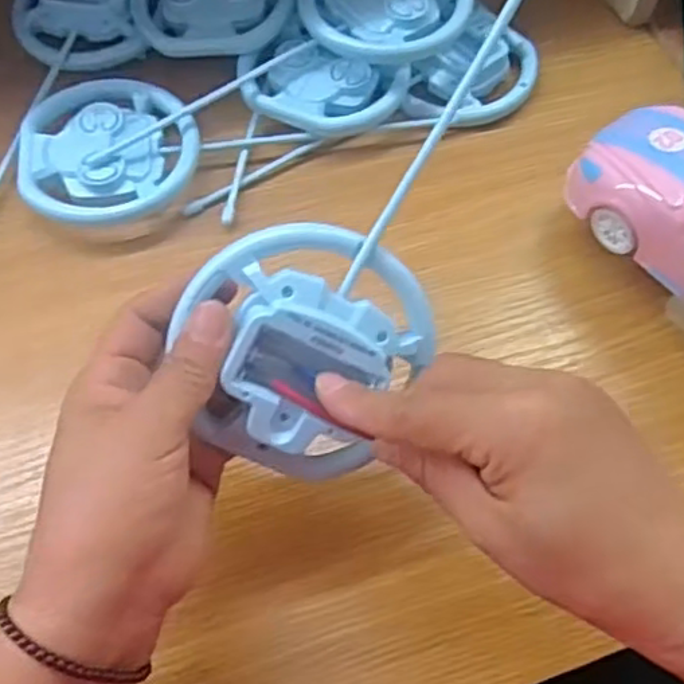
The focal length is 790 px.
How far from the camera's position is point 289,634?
34.9cm

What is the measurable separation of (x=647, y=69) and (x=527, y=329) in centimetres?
21.1

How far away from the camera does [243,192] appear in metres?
0.464

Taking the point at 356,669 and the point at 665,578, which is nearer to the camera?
the point at 665,578

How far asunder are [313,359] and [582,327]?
195 mm

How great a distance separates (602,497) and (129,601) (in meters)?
0.157

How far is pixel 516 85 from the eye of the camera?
50.0cm

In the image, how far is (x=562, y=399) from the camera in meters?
0.257

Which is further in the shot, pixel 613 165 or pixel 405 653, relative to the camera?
pixel 613 165

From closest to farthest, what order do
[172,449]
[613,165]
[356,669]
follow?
[172,449] < [356,669] < [613,165]

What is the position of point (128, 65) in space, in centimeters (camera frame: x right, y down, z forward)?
(-14.0, -18.3, 51.2)

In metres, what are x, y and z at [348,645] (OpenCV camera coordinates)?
(0.003, 0.130, 0.348)

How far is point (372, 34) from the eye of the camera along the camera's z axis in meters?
0.465

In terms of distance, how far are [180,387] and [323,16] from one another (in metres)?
0.299

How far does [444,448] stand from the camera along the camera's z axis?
263 mm

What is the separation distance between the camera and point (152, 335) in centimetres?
31.2

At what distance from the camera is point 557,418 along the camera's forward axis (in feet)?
0.824

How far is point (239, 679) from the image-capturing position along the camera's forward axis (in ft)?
1.113

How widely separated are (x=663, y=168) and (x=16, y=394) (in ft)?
1.136

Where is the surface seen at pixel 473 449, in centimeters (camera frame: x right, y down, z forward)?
(4.3, 3.5, 25.9)

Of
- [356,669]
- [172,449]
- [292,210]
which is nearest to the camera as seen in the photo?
[172,449]

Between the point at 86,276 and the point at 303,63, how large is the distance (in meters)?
0.187

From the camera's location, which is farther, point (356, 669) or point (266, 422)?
point (356, 669)
